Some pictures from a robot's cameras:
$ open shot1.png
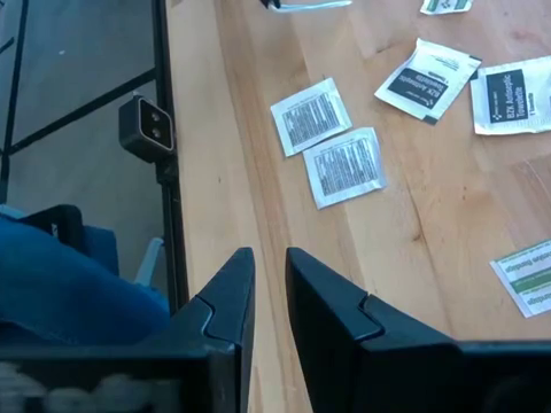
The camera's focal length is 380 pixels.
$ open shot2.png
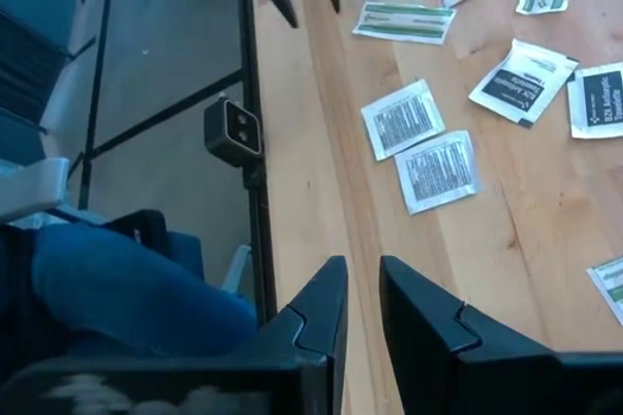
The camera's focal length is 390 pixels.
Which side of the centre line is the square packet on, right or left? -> right
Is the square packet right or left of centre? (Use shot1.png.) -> right
